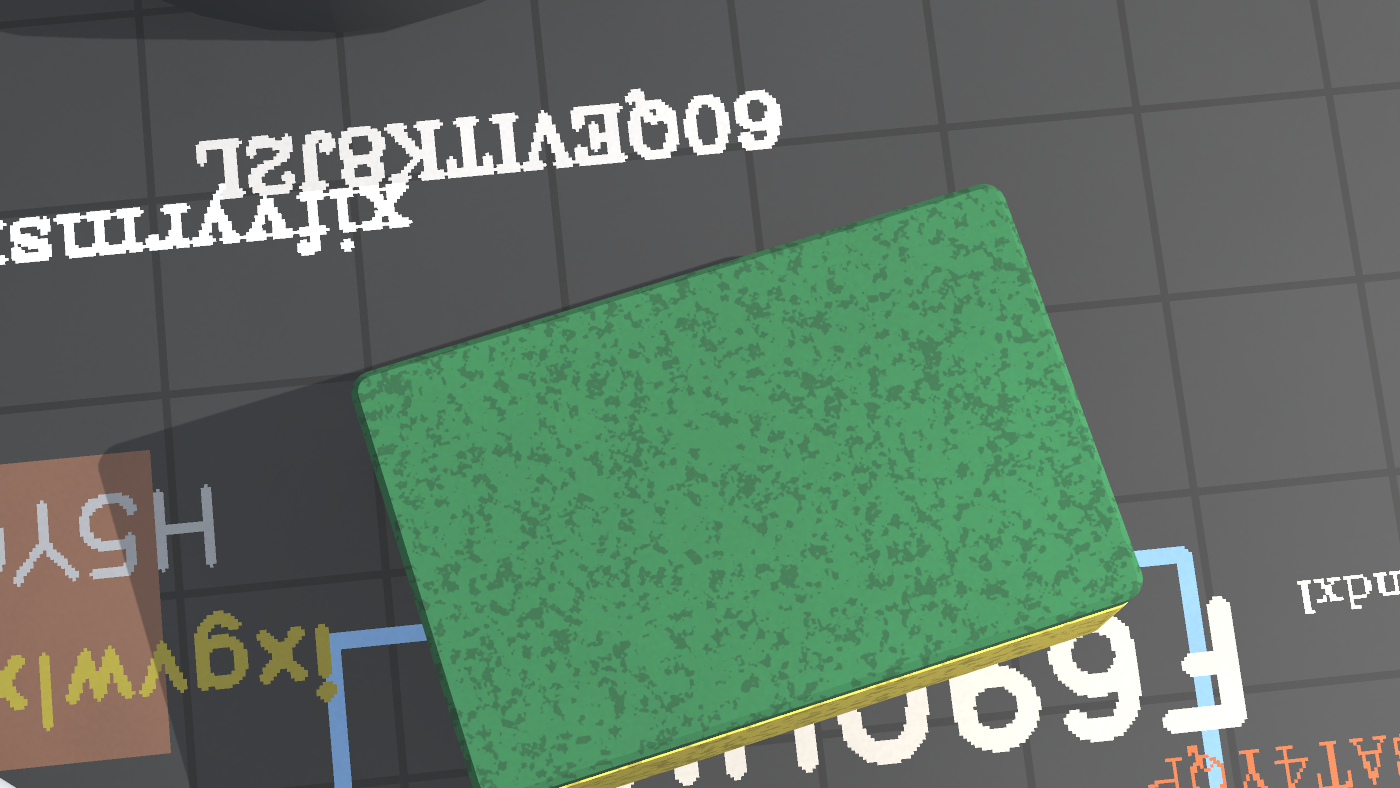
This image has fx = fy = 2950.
<question>Could you estimate how far point (662,604) is from the camera, in inches? Just the number.</question>
<answer>16.2</answer>
<question>Could you estimate how far the sponge at (746,498) is from the camera, in inches? Just the number.</question>
<answer>16.4</answer>
<question>Could you estimate how far point (950,390) is from the camera, in inches? Just the number.</question>
<answer>16.5</answer>
<question>Could you estimate how far point (979,488) is from the camera, in inches? Just the number.</question>
<answer>16.4</answer>
<question>Could you estimate how far point (396,438) is from the camera, in inches? Just the number.</question>
<answer>16.4</answer>
<question>Could you estimate how far point (861,254) is from the camera, in inches? Just the number.</question>
<answer>16.7</answer>
